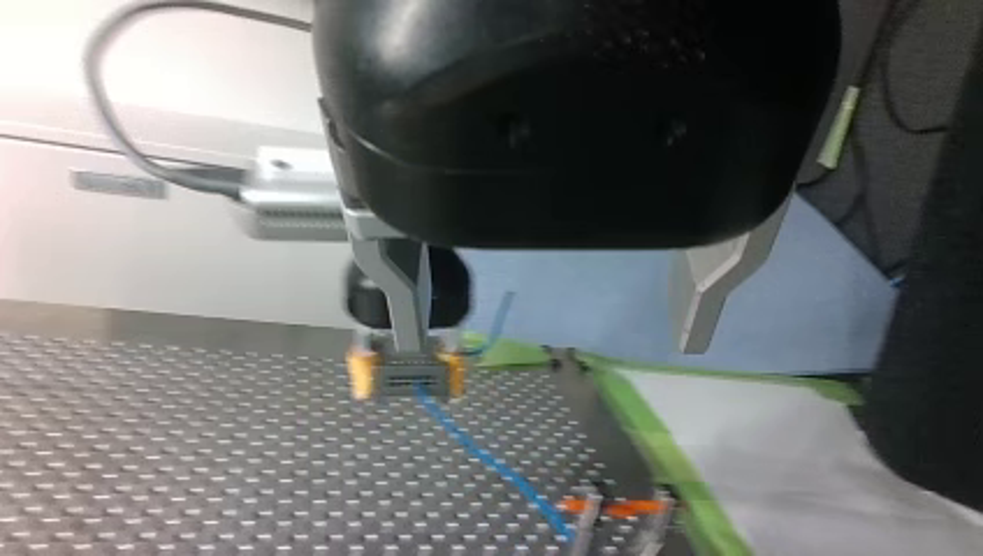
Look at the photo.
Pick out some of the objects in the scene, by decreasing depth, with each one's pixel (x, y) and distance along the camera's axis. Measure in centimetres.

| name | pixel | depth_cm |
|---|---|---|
| blue sheet | [817, 306] | 91.7 |
| green tape | [831, 390] | 79.5 |
| green tape | [506, 353] | 68.1 |
| white paper sheet | [789, 466] | 61.0 |
| green tape | [710, 531] | 48.8 |
| blue cable | [548, 510] | 47.3 |
| orange and gray connector | [372, 374] | 40.2 |

